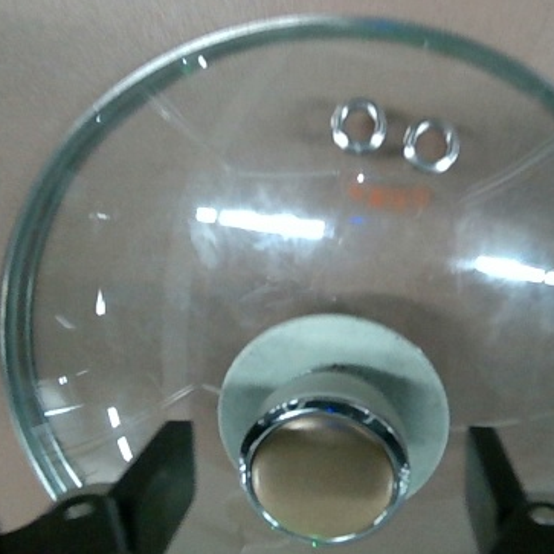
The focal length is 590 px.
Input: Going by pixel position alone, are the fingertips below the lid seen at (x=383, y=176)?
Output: Yes.
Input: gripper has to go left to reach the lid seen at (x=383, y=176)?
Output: no
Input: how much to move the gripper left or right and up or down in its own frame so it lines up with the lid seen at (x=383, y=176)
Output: Shift 1.6 centimeters to the right and 8.2 centimeters up.
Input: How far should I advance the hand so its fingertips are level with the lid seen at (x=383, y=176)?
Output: Estimated 3.5 centimeters.
